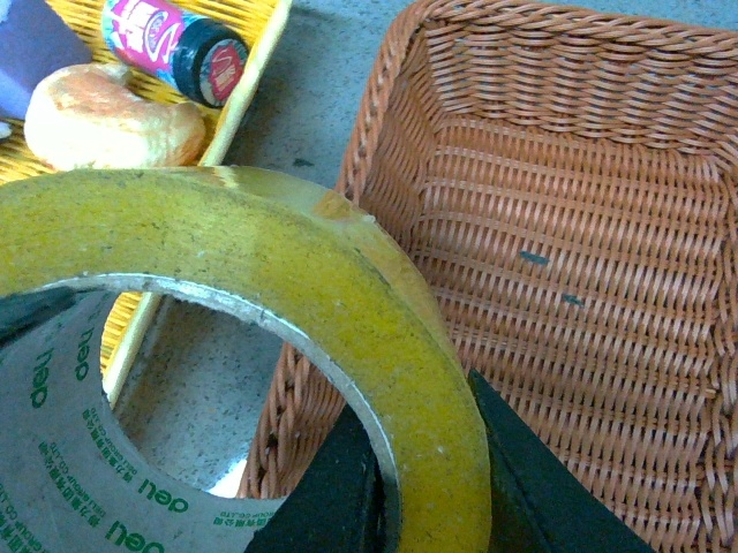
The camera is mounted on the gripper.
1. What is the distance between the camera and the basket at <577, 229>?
25.7 cm or so.
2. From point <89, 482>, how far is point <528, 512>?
It's about 10.4 cm.
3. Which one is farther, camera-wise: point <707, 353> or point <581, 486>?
Point <707, 353>, I'd say.
